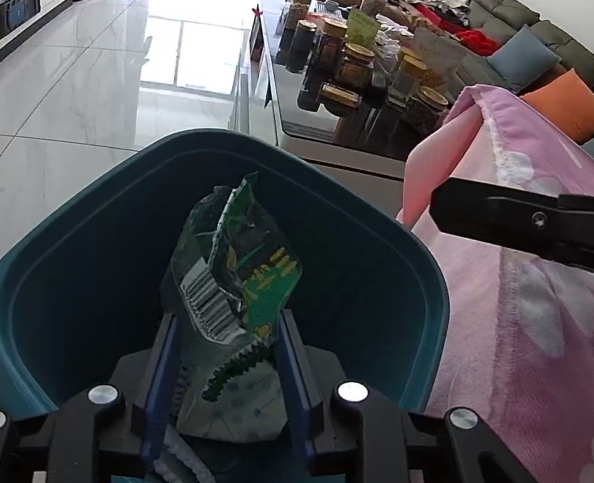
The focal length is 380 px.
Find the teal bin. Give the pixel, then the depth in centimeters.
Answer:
(76, 259), 16.6 centimeters

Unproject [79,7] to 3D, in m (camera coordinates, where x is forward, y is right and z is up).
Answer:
(1.841, -1.387, 1.583)

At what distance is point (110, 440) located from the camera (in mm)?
59

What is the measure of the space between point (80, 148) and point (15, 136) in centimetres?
27.6

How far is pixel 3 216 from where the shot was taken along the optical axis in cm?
82.7

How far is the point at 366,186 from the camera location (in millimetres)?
838

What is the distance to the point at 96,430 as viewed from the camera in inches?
2.30

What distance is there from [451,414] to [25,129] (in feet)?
4.84

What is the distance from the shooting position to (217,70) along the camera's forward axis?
5.628 feet

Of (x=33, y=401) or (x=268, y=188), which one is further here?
(x=268, y=188)

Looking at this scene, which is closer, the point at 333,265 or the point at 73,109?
the point at 333,265

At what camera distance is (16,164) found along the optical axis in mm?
952

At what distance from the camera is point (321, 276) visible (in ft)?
0.80

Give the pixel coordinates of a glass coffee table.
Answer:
[344, 118]

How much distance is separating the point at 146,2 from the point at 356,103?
2.17 meters

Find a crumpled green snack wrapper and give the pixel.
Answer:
[231, 271]

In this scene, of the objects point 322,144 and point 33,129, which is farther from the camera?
point 33,129

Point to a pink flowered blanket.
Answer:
[558,320]

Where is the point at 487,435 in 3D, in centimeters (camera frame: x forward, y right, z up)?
(6.4, 4.2, -4.0)

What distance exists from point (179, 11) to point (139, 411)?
2.73 m

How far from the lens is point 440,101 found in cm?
86.4
